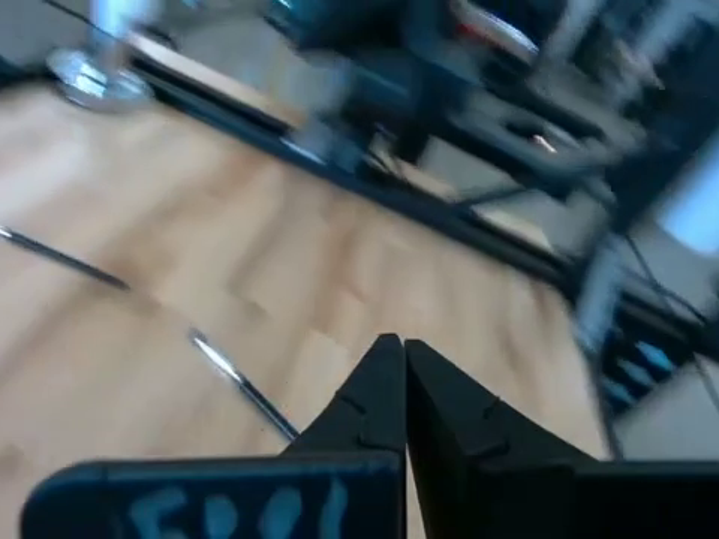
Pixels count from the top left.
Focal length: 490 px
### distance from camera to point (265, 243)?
509 millimetres

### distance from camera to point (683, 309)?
756 millimetres

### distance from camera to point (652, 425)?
2015 millimetres

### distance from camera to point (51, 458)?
278 millimetres

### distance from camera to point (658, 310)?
722 millimetres

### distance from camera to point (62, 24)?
2716 millimetres

